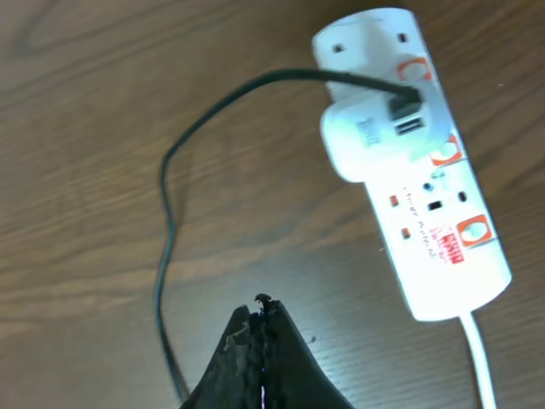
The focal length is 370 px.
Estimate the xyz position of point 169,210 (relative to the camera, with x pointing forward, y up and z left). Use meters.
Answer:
(0.297, -0.005, 0.084)

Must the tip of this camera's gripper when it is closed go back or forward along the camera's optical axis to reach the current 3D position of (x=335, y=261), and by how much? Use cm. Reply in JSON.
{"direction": "forward", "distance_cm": 18.3}

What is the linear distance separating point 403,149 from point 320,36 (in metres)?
0.10

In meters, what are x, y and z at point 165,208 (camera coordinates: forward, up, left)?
(0.298, -0.003, 0.088)

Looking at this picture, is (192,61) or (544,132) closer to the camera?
(544,132)

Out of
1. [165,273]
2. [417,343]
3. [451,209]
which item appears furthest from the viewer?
[165,273]

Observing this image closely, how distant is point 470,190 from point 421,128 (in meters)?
0.06

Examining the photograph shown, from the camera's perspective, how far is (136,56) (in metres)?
0.30

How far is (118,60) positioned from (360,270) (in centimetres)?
25.8

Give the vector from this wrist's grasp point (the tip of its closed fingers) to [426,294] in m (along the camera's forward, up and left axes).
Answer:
(0.152, -0.024, -0.106)

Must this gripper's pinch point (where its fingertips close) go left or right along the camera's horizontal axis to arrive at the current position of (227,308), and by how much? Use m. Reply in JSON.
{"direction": "left", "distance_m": 0.029}

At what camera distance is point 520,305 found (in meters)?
0.26

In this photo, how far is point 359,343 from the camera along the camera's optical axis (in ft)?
0.91

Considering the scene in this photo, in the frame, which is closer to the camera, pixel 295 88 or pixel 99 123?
pixel 295 88

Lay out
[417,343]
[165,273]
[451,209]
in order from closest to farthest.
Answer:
[451,209]
[417,343]
[165,273]

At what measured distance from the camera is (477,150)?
0.855 feet

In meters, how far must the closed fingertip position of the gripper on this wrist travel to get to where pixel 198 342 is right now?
0.22

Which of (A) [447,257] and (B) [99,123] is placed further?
(B) [99,123]

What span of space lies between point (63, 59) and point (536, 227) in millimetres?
390

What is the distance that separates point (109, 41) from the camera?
0.30 metres

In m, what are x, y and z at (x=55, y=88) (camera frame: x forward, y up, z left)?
(0.310, 0.103, 0.192)

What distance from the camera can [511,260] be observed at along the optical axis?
0.26 metres

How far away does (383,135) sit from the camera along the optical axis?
0.696ft

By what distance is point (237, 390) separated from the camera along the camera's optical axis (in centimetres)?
5.9

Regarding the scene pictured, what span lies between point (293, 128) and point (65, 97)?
7.96 inches

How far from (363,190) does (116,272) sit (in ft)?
0.70

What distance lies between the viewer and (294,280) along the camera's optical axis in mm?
283
